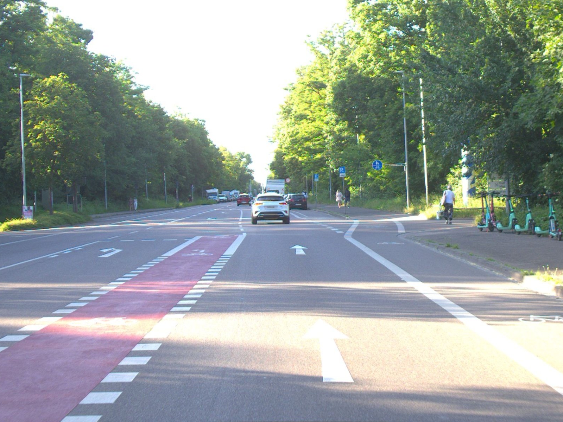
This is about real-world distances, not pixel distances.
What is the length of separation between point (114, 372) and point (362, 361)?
2.24 meters

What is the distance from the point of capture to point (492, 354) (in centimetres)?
1153

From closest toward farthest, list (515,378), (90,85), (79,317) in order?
1. (515,378)
2. (79,317)
3. (90,85)

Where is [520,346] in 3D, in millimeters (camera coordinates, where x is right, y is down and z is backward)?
(2415, 1360, -12144)

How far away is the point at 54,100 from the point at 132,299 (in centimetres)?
5590

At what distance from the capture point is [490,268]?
80.0 feet

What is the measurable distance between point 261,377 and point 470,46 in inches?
1251

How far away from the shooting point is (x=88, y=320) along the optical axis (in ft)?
48.0

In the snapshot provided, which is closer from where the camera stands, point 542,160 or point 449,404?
point 449,404

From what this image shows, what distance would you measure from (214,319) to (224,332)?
1448 millimetres

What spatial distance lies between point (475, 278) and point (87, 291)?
675cm

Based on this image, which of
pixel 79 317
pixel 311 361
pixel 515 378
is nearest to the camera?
pixel 515 378

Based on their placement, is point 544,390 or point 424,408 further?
point 544,390

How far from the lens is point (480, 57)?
131 ft

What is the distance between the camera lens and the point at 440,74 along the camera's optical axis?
39438mm

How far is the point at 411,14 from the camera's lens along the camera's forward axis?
258 ft

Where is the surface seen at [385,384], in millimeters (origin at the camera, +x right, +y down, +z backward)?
(826, 1376, -9615)

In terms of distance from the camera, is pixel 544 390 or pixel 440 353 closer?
pixel 544 390

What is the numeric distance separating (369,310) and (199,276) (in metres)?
6.93

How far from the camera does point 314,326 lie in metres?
13.7

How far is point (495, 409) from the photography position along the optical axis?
8.64m

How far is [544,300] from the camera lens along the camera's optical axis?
17110mm

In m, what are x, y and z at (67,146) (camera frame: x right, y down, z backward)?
(-13.03, -3.88, -73.47)
